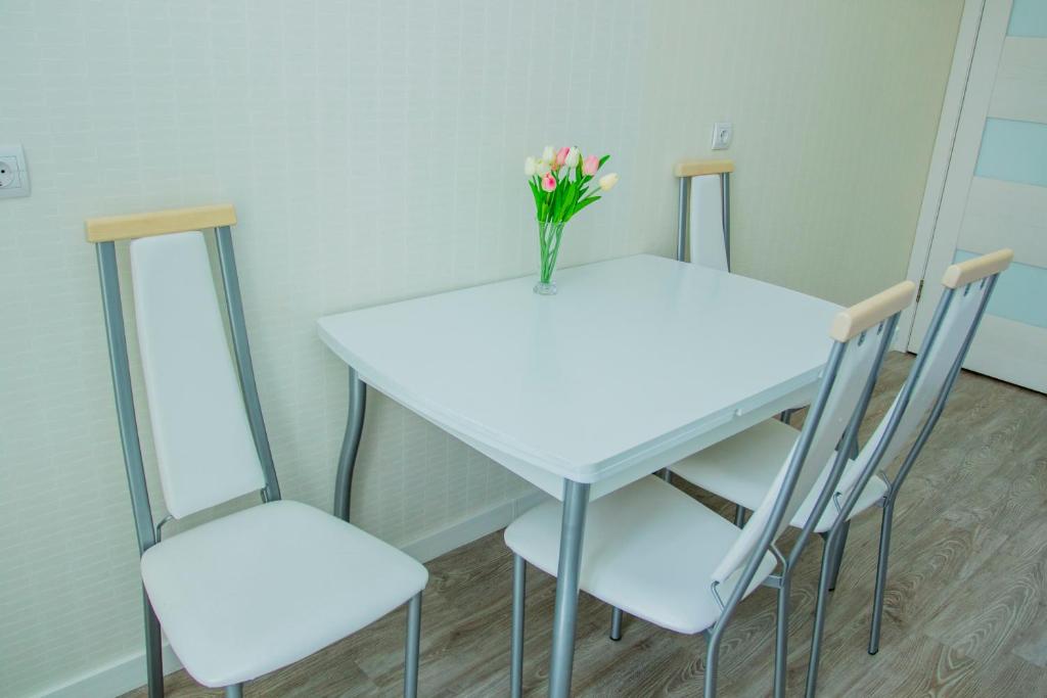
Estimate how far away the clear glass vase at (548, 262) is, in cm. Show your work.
Edges: (551, 222), (542, 294)
Actual size ≈ 17.3 cm
Size in pixels = √((551 − 542)² + (294 − 222)²) = 73 px
Focal length ≈ 880 px
Distance = focal length × actual size ÷ size in pixels = 880 × 17.3 ÷ 73 = 208.5 cm
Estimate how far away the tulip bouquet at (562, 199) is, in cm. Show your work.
Edges: (541, 152), (553, 290)
Actual size ≈ 31.2 cm
Size in pixels = √((553 − 541)² + (290 − 152)²) = 139 px
Distance = focal length × actual size ÷ size in pixels = 880 × 31.2 ÷ 139 = 197.5 cm
